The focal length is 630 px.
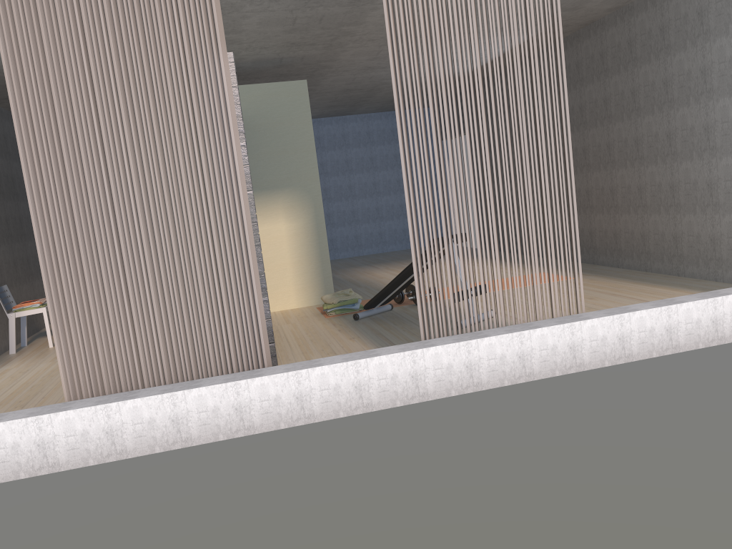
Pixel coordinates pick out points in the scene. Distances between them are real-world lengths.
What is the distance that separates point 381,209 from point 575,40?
5.86m

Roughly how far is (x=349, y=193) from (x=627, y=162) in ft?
21.4

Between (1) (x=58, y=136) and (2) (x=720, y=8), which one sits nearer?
(1) (x=58, y=136)

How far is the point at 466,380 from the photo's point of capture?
3.71 m

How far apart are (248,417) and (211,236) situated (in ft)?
3.35

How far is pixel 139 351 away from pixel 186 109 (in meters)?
1.36

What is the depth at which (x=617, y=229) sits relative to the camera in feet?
23.5

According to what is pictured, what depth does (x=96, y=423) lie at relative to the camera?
3289mm

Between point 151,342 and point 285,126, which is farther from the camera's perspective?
point 285,126

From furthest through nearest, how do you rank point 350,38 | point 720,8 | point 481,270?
point 350,38 → point 720,8 → point 481,270

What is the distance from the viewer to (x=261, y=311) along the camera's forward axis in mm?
3640

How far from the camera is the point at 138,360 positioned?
352 cm

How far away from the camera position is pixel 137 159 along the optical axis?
3405mm

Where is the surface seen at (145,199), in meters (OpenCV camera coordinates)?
(-1.20, -0.41, 3.44)

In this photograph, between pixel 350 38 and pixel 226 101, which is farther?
pixel 350 38

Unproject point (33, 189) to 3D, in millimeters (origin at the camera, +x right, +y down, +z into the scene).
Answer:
(-1734, -442, 3311)

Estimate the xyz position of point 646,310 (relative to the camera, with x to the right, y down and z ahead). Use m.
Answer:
(1.73, 0.22, 3.92)

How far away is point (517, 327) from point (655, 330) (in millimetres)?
880

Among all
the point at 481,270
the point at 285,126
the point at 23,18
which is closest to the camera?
the point at 23,18

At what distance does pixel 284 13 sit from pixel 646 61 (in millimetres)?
3607

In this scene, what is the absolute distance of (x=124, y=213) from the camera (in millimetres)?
3425

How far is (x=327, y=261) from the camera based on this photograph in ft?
23.8

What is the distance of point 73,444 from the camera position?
328 cm
